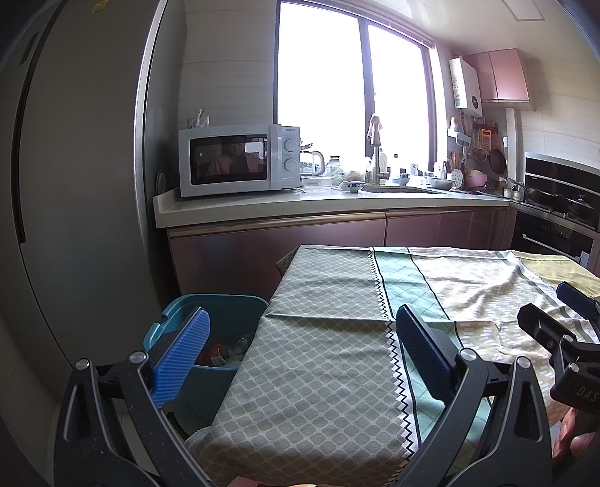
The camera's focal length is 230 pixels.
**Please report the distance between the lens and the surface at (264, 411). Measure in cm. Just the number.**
15.3

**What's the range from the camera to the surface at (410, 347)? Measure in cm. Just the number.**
9.0

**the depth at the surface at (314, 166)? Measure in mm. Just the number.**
1155

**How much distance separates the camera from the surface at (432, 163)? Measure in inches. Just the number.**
67.5

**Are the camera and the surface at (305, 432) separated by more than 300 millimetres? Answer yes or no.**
No

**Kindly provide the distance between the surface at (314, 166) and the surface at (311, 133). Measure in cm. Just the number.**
30.8

